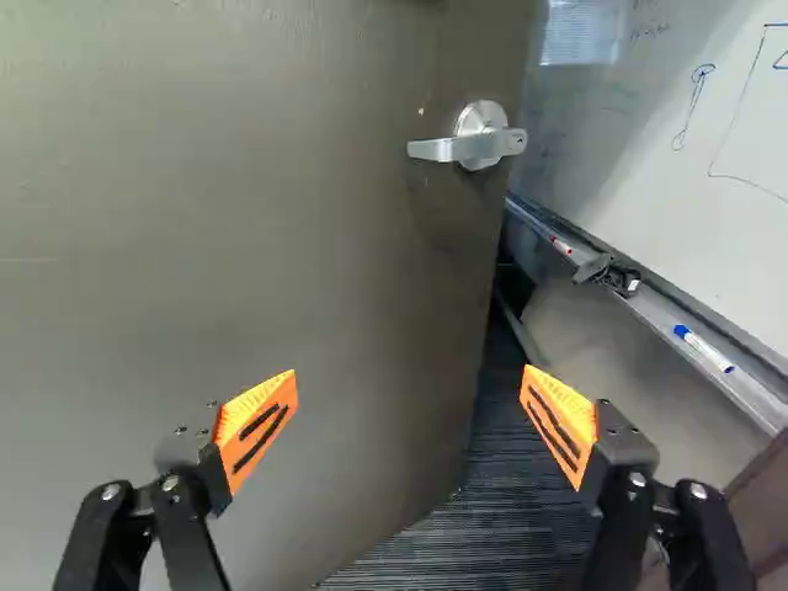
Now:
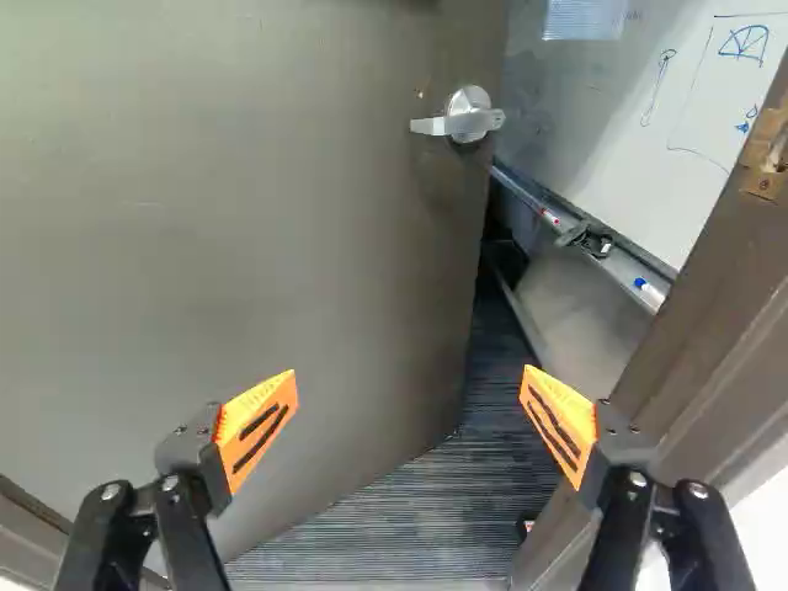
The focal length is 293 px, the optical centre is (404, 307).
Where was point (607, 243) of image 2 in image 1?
[634, 279]
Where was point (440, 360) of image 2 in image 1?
[443, 415]
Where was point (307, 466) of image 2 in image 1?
[282, 549]
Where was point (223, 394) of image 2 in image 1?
hidden
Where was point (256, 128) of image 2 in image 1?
[193, 152]
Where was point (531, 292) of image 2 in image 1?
[539, 322]
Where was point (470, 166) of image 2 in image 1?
[481, 198]
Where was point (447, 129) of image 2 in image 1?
[454, 154]
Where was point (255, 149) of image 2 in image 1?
[193, 180]
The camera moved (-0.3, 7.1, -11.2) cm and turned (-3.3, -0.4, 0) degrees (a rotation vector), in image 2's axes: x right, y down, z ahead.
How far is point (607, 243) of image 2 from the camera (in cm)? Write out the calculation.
In image 1: (634, 279)
Lens distortion: small
Without the rotation = (634, 279) rotated by (3.3, 0.4, 0) degrees = (639, 262)
Shift in x = 639 − 607 = 32 px
Pixels from centre = 639 − 404 = 235 px
Depth = (focal length × move right − pixels from centre × move ahead) ÷ shift = (293 × (-0.3) − 235 × (-11.2)) ÷ 32 = (-87.9 − (-2632)) ÷ 32 = 2544.1 ÷ 32 = 79.5 cm
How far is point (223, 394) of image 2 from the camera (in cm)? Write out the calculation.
In image 1: hidden, so can't triangulate
Depth ≈ 54.1 cm
